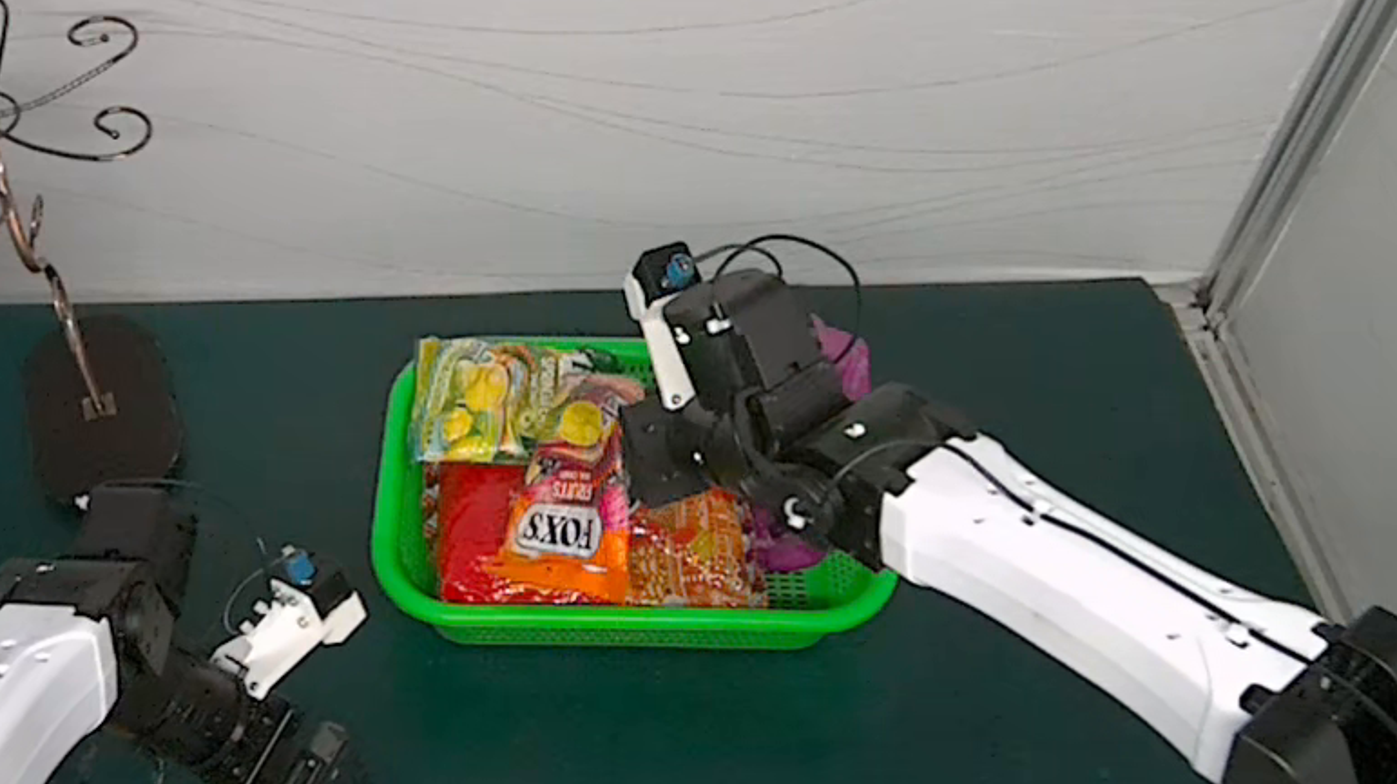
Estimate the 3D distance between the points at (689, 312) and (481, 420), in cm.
34.3
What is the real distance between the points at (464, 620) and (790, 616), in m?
0.233
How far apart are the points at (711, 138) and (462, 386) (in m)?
0.346
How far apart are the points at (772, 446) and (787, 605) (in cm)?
30.0
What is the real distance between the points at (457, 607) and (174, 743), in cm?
23.9
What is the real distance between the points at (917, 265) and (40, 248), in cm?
73.7
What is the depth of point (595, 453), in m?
0.878
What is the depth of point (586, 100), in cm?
114.1
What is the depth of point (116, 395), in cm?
114.0
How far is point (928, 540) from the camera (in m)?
0.608
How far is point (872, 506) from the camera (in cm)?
61.1
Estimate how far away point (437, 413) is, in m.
1.007
